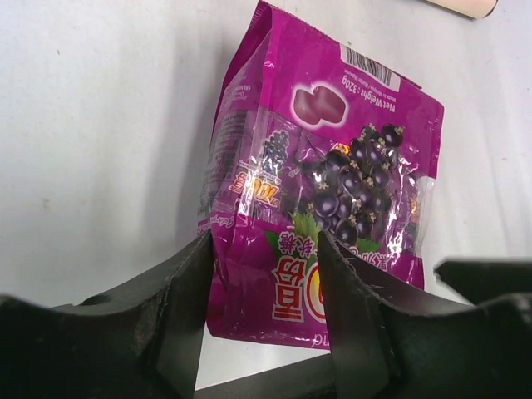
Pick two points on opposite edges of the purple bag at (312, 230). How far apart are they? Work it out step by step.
Physical size ≈ 15.4 cm
Endpoints: (299, 345), (334, 40)
Apparent size = sqrt((334 - 299)^2 + (345 - 40)^2) = 307 px
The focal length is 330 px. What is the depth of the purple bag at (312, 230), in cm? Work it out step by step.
Depth = focal length * physical size / apparent size = 330 * 15.4 / 307 = 16.6 cm
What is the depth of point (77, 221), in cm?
15.1
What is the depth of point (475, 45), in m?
0.426
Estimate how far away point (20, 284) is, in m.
0.135
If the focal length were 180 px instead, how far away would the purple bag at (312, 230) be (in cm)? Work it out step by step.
Depth = focal length * physical size / apparent size = 180 * 15.4 / 307 = 9.0 cm
